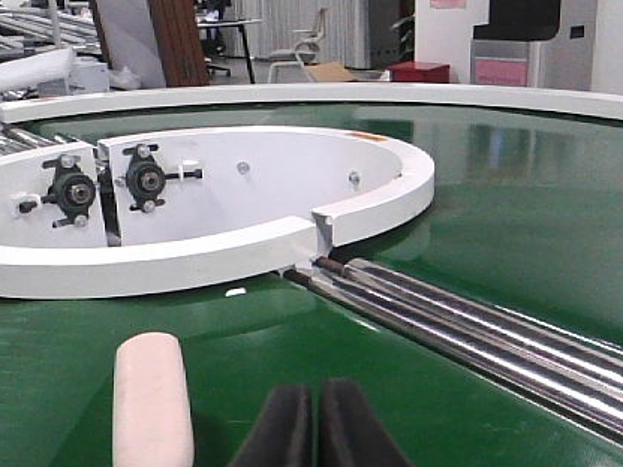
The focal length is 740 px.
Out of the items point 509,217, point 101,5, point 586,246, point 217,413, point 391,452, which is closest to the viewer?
point 391,452

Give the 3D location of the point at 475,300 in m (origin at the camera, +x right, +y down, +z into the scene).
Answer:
(0.138, 0.056, 0.623)

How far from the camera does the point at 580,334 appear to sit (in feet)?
1.806

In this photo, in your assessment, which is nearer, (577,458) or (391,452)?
(391,452)

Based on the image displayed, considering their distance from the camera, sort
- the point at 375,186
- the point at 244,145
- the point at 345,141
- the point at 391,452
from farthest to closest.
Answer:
1. the point at 244,145
2. the point at 345,141
3. the point at 375,186
4. the point at 391,452

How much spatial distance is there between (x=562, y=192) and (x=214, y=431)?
613mm

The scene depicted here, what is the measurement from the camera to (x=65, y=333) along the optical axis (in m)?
0.580

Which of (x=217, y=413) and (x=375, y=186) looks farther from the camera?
(x=375, y=186)

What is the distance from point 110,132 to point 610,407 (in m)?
1.163

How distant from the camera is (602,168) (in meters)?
1.012

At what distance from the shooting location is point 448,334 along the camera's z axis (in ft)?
1.819

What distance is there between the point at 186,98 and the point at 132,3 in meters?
0.591

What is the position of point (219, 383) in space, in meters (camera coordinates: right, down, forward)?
(-0.062, 0.102, 0.501)

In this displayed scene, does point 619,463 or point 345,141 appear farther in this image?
point 345,141

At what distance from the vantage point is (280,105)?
1689 millimetres

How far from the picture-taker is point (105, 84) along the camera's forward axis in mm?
2068

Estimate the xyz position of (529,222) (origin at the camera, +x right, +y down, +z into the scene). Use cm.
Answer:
(23.7, -1.2, 80.9)

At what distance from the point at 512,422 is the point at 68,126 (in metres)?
1.273

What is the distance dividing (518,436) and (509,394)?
1.78 inches

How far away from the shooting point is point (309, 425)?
0.103 m

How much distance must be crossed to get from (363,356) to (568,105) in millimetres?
1031

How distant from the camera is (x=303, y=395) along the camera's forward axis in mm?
131

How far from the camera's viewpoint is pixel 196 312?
0.608 m
